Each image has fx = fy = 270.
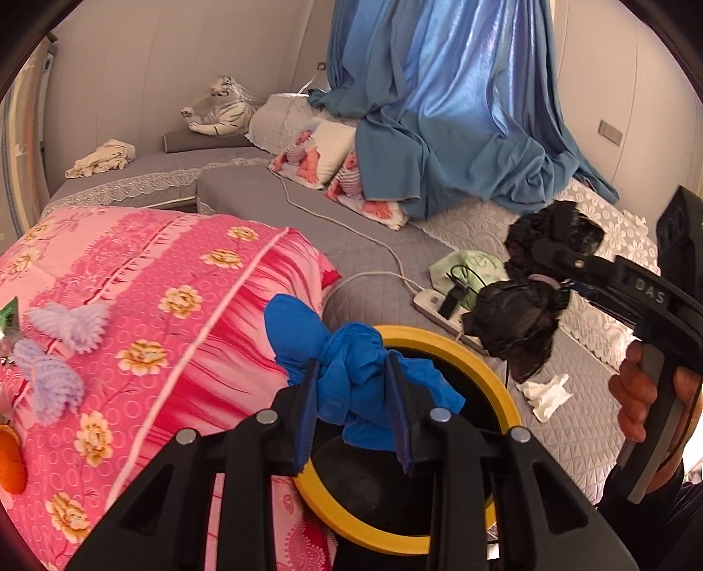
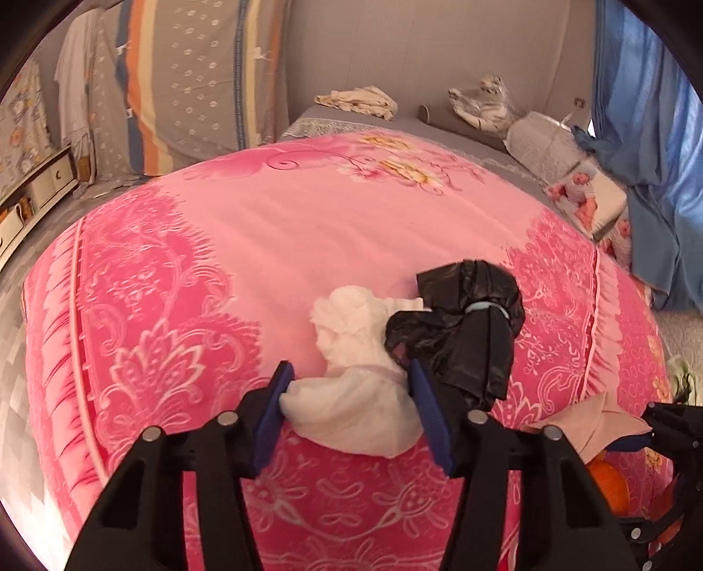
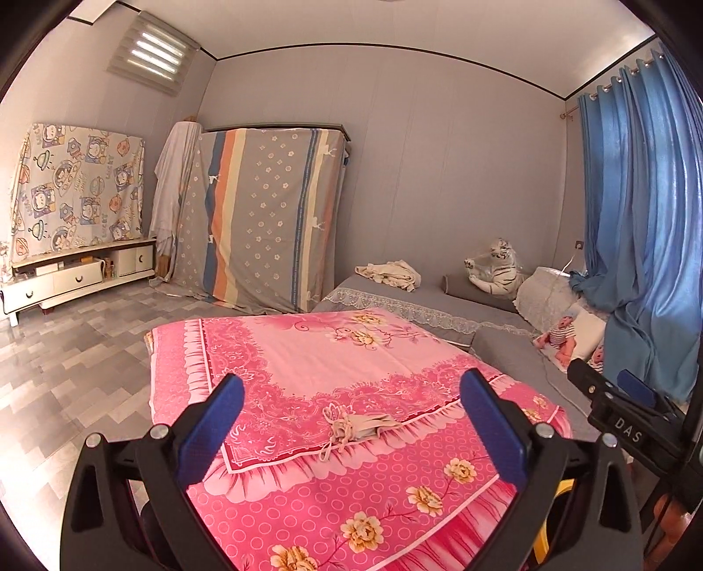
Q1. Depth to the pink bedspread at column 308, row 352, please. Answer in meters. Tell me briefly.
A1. I'd say 0.602 meters.

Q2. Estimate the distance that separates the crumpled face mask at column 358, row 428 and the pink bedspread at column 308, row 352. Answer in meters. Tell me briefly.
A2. About 0.273 meters.

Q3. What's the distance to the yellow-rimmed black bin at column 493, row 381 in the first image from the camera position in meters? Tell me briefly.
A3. That's 0.308 meters.

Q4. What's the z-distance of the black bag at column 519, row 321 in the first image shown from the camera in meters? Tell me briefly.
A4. That's 0.148 meters.

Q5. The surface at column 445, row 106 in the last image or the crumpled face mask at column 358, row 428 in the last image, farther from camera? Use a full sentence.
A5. The surface at column 445, row 106 in the last image is further.

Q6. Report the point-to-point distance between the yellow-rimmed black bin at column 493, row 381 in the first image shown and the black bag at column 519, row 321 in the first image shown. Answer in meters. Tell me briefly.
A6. About 0.202 meters, straight-line.

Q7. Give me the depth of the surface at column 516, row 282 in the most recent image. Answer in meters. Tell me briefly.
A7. I'd estimate 2.155 meters.

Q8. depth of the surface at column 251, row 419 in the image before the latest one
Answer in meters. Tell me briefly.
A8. I'd estimate 0.077 meters.

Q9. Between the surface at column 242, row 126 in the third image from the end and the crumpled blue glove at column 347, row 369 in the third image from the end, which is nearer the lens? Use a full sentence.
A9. The crumpled blue glove at column 347, row 369 in the third image from the end is closer to the camera.

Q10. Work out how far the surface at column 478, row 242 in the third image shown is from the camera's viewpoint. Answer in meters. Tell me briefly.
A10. Estimated at 2.349 meters.

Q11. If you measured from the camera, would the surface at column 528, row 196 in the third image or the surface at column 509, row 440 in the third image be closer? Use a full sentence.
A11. The surface at column 509, row 440 in the third image is closer.

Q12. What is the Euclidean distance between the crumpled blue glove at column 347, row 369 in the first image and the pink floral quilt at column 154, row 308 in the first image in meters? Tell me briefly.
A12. roughly 0.234 meters

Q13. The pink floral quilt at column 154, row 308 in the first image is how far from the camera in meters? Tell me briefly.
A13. Approximately 0.227 meters.

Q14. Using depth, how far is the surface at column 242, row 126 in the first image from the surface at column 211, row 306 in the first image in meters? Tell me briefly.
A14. That's roughly 2.158 meters.

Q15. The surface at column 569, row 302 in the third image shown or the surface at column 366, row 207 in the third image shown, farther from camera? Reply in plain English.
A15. The surface at column 366, row 207 in the third image shown, I'd say.

